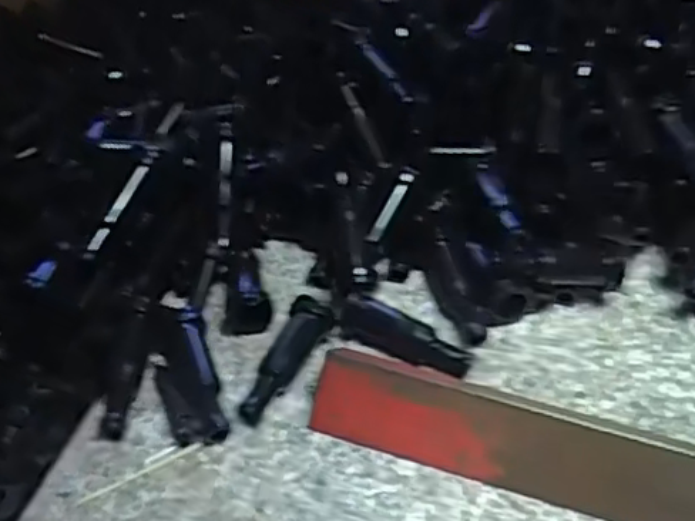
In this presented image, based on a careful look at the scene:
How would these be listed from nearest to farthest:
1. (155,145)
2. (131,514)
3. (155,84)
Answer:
(131,514) < (155,145) < (155,84)

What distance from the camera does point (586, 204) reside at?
45.1 centimetres

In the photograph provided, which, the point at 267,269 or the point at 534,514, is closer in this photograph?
the point at 534,514

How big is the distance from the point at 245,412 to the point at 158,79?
10.01 inches

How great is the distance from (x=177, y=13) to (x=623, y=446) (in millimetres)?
464

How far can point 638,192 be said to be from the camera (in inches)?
17.74

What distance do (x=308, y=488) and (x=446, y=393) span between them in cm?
7.3

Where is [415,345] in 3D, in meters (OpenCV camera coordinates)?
(0.033, 0.041, 0.407)

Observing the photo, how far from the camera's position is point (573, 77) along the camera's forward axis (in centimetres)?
48.3

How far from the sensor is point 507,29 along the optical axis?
1.631ft

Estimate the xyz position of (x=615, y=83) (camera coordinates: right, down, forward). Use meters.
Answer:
(0.151, -0.100, 0.479)

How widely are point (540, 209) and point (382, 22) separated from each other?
152 mm

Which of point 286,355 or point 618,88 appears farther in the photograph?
point 618,88

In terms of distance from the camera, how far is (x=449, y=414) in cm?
36.6

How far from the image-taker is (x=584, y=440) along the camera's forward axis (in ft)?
1.160

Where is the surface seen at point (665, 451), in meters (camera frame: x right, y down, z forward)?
(0.130, 0.078, 0.348)

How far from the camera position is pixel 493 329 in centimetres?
42.2

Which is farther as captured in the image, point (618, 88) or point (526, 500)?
point (618, 88)

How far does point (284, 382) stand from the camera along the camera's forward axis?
0.388 meters

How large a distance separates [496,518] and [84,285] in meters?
0.224

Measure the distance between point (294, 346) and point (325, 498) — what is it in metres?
0.075

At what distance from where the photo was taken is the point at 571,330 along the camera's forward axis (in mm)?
425

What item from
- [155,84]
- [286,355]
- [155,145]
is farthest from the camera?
[155,84]
